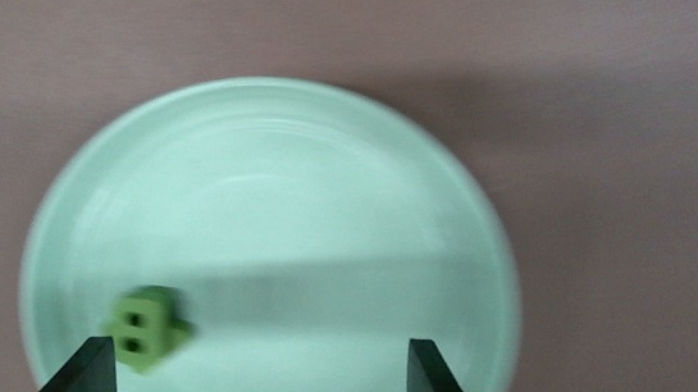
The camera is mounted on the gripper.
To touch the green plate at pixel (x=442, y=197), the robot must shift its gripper 7.0 centimetres to the right, 5.1 centimetres up and 3.8 centimetres forward.
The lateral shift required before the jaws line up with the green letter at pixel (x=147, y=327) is 5.1 centimetres to the left.
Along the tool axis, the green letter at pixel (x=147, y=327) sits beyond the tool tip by 4.7 centimetres.
